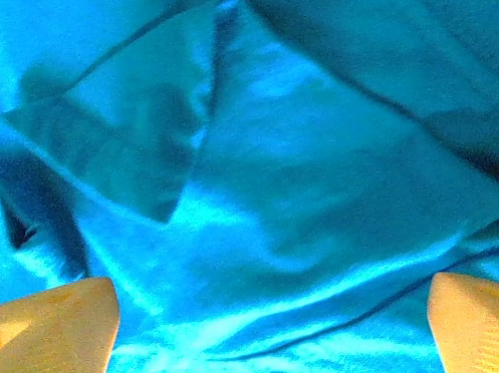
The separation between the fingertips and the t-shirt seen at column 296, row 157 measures 4.2 cm.
